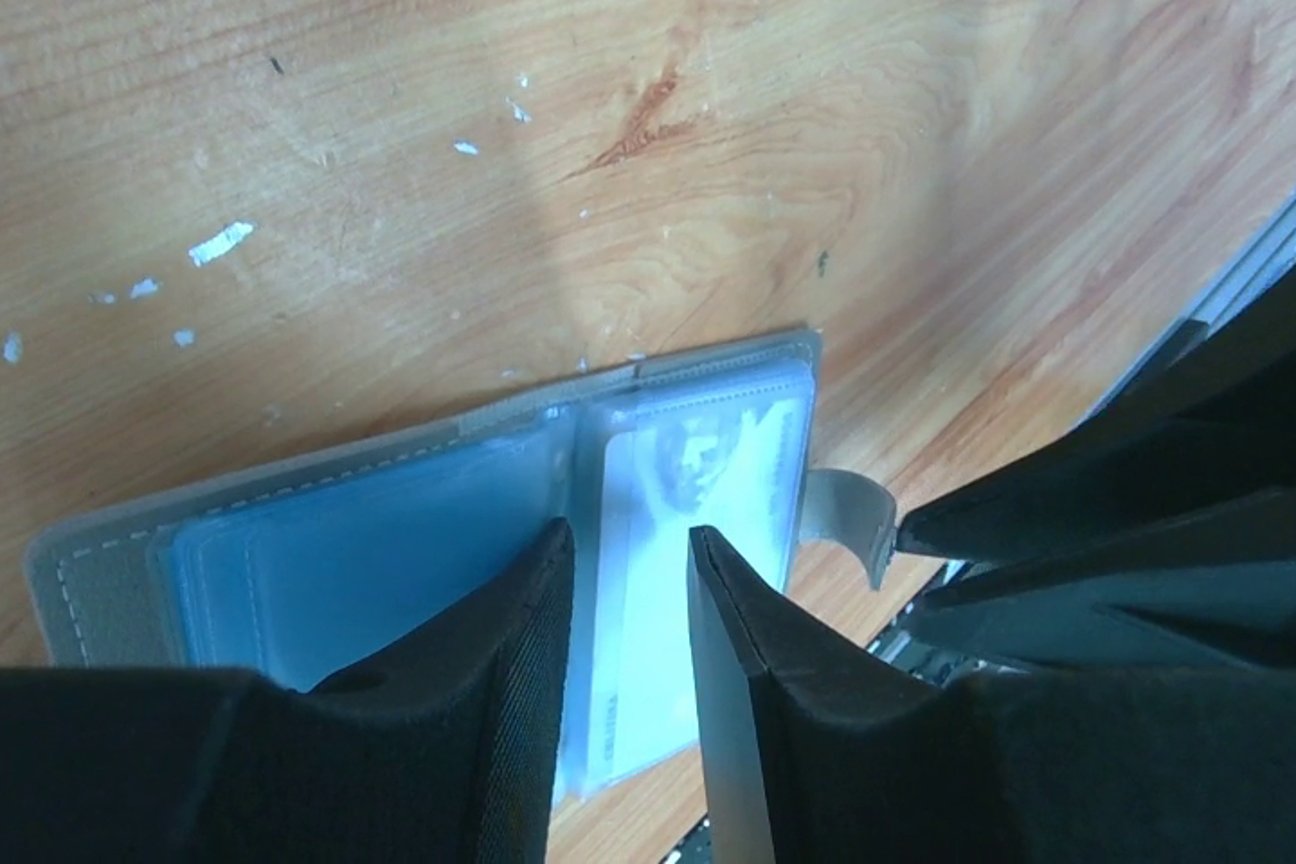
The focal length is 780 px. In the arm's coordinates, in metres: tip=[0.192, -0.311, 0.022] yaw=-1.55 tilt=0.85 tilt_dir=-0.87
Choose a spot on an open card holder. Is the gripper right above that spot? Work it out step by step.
Open card holder: at (360, 540)
Going straight down, the gripper lands at: (615, 530)
Offset right in the picture ≈ -0.049 m
Offset up in the picture ≈ 0.014 m
Picture right, in the arm's axes = (cos(yaw), sin(yaw)) = (cos(-1.55), sin(-1.55)) = (0.021, -1.000)
Picture up, in the arm's axes = (-sin(yaw), cos(yaw)) = (1.000, 0.021)
Move = offset right · picture right + offset up · picture up = -0.049 · (0.021, -1.000) + 0.014 · (1.000, 0.021) = (0.013, 0.049) m
New position = tip + move = (0.192, -0.311) + (0.013, 0.049) = (0.205, -0.262) m
Length of the move = √(0.013² + 0.049²) = 0.051 m
Lined up (within 0.02 m)? 0.051 ≥ 0.02, so no
